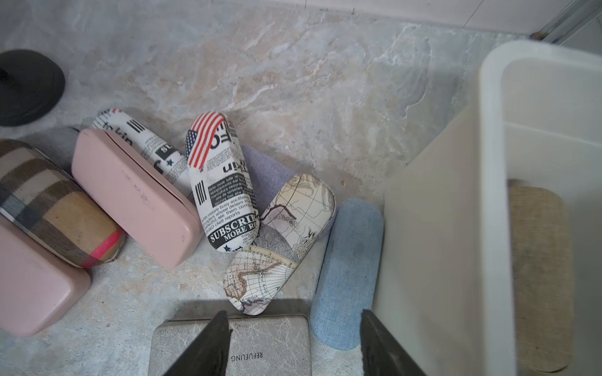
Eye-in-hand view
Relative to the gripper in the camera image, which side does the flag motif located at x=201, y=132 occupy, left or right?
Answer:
left
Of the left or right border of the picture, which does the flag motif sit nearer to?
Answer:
left
